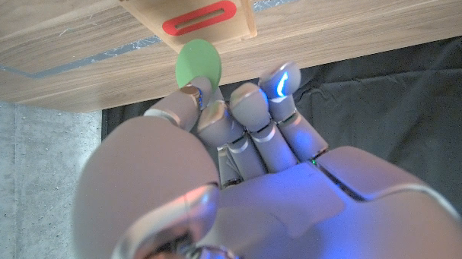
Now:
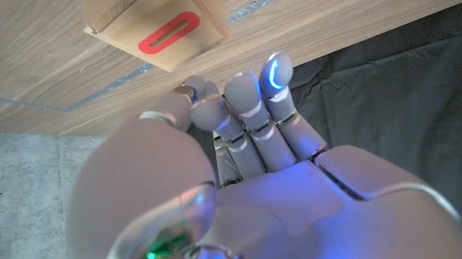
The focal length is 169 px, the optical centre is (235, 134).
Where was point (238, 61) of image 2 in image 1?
[239, 55]
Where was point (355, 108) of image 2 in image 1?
[339, 119]
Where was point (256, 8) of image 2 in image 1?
[269, 6]
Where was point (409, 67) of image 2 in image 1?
[388, 90]
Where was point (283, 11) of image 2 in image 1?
[294, 15]
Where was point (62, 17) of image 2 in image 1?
out of view
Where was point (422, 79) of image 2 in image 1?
[396, 102]
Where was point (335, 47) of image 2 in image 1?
[329, 59]
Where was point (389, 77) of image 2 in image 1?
[370, 96]
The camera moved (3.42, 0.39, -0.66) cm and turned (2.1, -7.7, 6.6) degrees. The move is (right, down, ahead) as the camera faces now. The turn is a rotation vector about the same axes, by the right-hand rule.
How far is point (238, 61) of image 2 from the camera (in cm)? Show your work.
In image 1: (239, 55)
Lens distortion: small, but non-square pixels can throw off triangulation
Estimated depth: about 38.9 cm
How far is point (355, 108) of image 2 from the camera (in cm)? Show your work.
In image 1: (339, 119)
Lens distortion: small
With the camera's turn undone = (339, 119) rotated by (-2.1, 7.7, -6.6) degrees = (370, 110)
Parallax in x = 370 - 355 = 15 px
Pixels from centre = 370 - 235 = 135 px
Depth = (focal length * move right - pixels from centre * move ahead) / parallax = (169 * 3.42 - 135 * (-0.66)) / 15 = (577.98 - (-89.1)) / 15 = 667.08 / 15 = 44.5 cm
